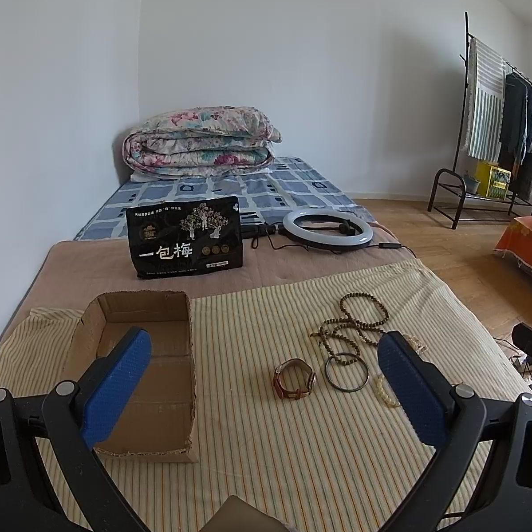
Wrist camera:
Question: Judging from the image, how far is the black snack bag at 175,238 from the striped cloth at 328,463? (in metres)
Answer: 0.47 m

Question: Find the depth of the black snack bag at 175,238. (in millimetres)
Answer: 537 mm

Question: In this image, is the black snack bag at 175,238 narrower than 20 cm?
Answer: yes

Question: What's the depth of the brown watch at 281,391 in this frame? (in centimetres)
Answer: 32 cm

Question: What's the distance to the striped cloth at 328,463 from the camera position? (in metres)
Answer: 0.25 m

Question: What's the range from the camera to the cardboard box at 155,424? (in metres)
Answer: 0.28 m

